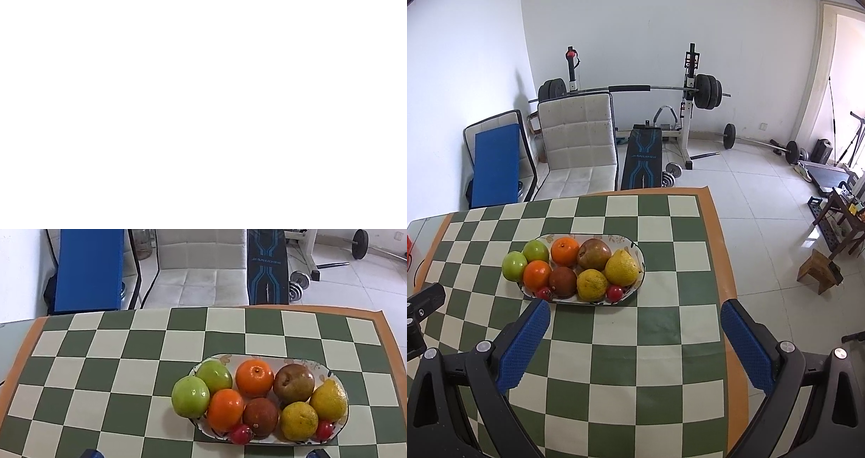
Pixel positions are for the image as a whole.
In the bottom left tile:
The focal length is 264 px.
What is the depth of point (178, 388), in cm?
37.2
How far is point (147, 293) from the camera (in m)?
1.051
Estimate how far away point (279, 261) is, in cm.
156.0
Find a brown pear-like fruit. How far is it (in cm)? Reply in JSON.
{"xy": [293, 382], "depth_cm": 38.0}
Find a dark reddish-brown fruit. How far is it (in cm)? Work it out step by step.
Pixel: (260, 415)
Endpoints: (248, 402), (274, 430)
Apparent span = √((274 - 248)² + (430 - 402)²) = 38 px
Real span ≈ 5.5 cm
Distance = focal length × real span / apparent span = 264 × 5.5 / 38 = 38.2 cm
